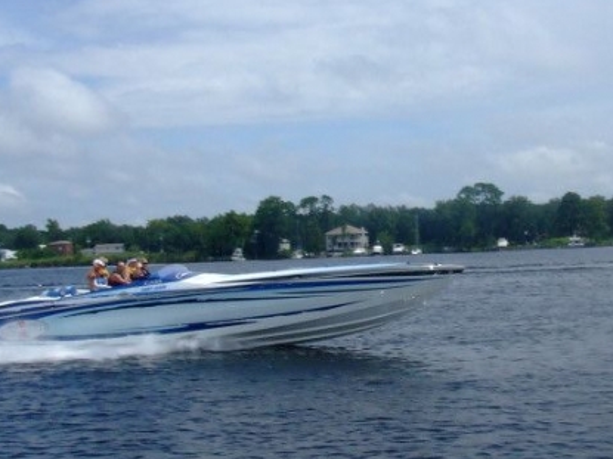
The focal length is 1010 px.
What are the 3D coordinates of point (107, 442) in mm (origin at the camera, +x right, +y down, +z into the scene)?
(-3264, 3499, 17086)

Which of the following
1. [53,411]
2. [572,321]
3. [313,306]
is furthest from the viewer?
[572,321]

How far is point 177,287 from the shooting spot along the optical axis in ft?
90.2

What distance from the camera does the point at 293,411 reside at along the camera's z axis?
18.9 m

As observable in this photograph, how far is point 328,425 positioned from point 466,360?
8.17m

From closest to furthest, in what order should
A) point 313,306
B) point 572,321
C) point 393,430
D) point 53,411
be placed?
point 393,430
point 53,411
point 313,306
point 572,321

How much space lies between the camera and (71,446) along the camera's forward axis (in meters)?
16.9

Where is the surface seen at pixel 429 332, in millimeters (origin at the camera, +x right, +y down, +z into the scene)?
(3998, 3377, 32780)

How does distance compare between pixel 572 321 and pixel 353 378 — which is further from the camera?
pixel 572 321

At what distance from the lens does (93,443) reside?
1701cm

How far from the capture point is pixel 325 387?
21639 mm

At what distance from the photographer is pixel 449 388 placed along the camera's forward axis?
806 inches

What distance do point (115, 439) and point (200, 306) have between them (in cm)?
1038

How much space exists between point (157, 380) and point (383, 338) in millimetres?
9906

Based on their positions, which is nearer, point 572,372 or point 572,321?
point 572,372

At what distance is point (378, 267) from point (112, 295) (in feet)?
23.7

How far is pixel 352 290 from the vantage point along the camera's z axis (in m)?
26.4

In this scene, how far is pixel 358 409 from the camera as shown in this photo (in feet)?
61.5

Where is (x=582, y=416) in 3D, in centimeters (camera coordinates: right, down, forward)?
(461, 314, 1664)

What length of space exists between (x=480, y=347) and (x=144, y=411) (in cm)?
1108

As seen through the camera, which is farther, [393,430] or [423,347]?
[423,347]

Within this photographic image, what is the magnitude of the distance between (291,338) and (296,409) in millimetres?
8486

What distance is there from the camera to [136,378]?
24028mm
